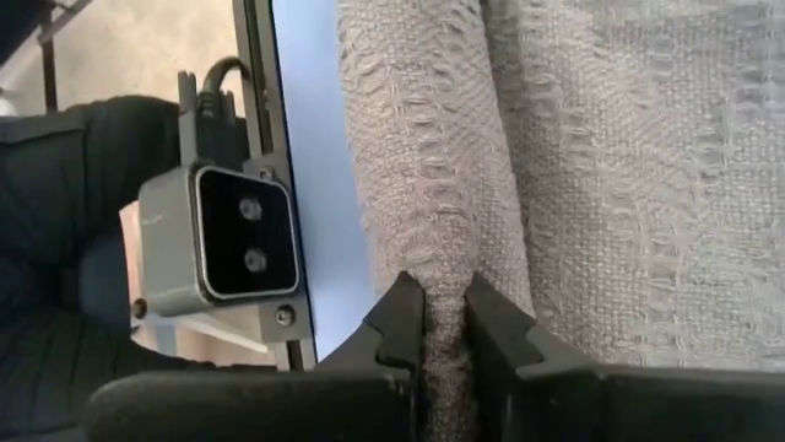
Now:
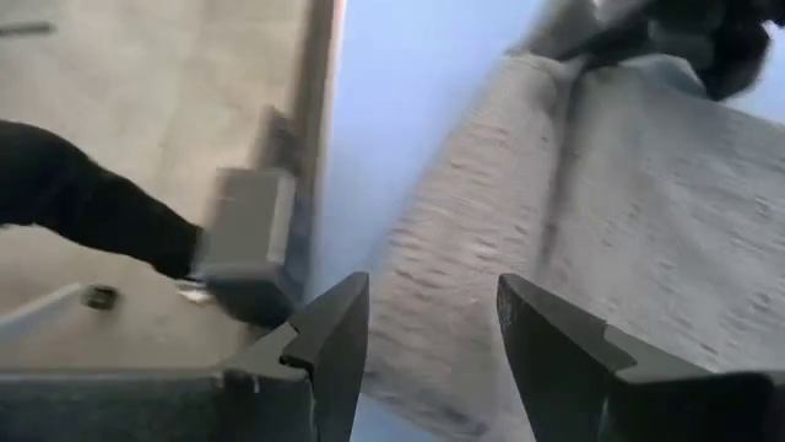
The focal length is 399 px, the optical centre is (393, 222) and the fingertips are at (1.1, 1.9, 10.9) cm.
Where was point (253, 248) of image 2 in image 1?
[184, 272]
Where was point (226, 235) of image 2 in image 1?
[161, 261]
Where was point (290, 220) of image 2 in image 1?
[204, 233]
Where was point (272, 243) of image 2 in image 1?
[194, 272]
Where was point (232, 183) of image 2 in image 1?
[151, 200]
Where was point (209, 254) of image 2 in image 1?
[155, 284]
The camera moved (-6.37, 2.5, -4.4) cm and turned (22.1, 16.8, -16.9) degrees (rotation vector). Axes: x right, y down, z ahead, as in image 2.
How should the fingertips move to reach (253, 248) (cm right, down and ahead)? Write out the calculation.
Same point in image 1: (184, 272)
Lens distortion: small
Without the rotation = (184, 272) rotated by (-22.1, -16.8, 16.9) degrees = (-74, 366)
Shift in x = -74 - 253 = -327 px
Pixels from centre = -74 - 393 = -467 px
Depth = (focal length · move right - pixels from centre · move ahead) / shift = (399 · (-6.37) - (-467) · (-4.4)) / (-327) = (-2541.63 - 2054.8) / (-327) = -4596.43 / (-327) = 14.1 cm
Right of the camera = (x - centre x) · depth / focal length = (253 - 393) · 14.1 / 399 = -4.9 cm
Down from the camera = (y - centre y) · depth / focal length = (248 - 222) · 14.1 / 399 = 0.9 cm
From the fingertips = (right, down, depth) - fingertips = (-4.9, 0.9, 14.1) - (1.1, 1.9, 10.9) = (-6.0, -1.0, 3.2) cm
Between the fingers? no
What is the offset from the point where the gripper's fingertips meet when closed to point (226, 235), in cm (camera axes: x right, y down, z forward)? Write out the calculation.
Same point in image 1: (161, 261)
Lens distortion: small
Without the rotation = (161, 261) rotated by (-22.1, -16.8, 16.9) degrees = (-101, 342)
Shift in x = -101 - 226 = -327 px
Pixels from centre = -101 - 393 = -494 px
Depth = (focal length · move right - pixels from centre · move ahead) / shift = (399 · (-6.37) - (-494) · (-4.4)) / (-327) = (-2541.63 - 2173.6) / (-327) = -4715.23 / (-327) = 14.4 cm
Right of the camera = (x - centre x) · depth / focal length = (226 - 393) · 14.4 / 399 = -6.0 cm
Down from the camera = (y - centre y) · depth / focal length = (235 - 222) · 14.4 / 399 = 0.5 cm
From the fingertips = (right, down, depth) - fingertips = (-6.0, 0.5, 14.4) - (1.1, 1.9, 10.9) = (-7.1, -1.4, 3.5) cm
Between the fingers? no
